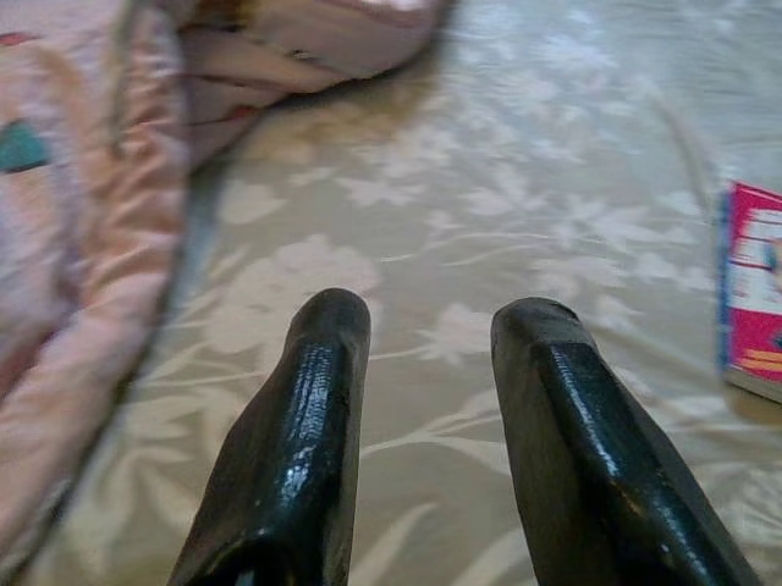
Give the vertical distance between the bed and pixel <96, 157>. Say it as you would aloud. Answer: Five centimetres
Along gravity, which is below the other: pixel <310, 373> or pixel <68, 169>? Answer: Pixel <68, 169>
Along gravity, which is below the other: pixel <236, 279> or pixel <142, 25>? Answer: Pixel <236, 279>
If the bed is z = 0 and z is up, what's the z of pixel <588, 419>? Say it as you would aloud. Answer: Seventeen centimetres
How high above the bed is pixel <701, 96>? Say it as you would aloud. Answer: Zero centimetres
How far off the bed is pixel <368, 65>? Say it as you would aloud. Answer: Two centimetres
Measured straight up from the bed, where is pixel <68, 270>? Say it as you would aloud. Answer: Three centimetres
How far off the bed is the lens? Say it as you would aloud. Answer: Twenty-three centimetres
